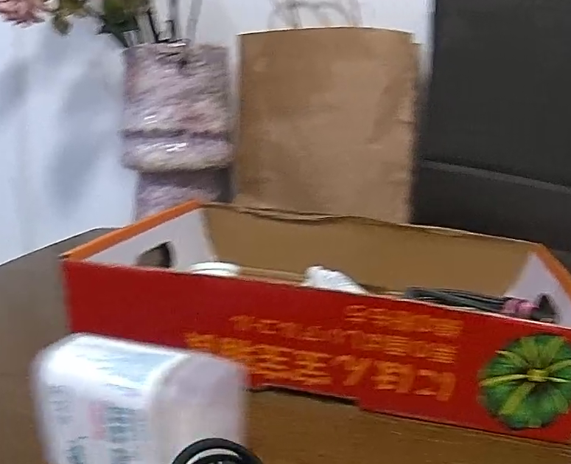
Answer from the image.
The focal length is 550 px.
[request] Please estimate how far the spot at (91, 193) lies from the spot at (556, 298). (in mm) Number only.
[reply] 660
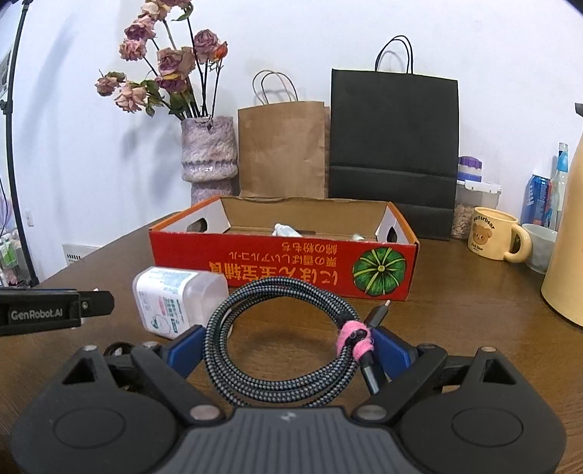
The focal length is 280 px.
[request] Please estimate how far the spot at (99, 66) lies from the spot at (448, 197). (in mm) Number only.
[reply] 1161
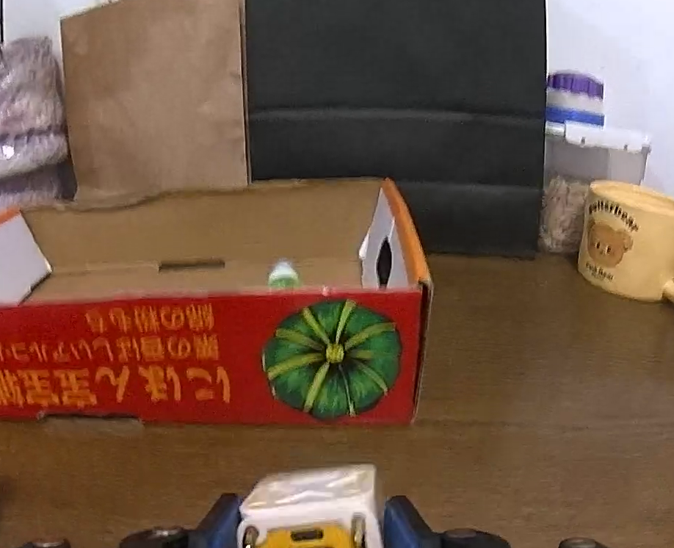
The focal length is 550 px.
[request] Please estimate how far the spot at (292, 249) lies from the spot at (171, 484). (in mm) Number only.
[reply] 269
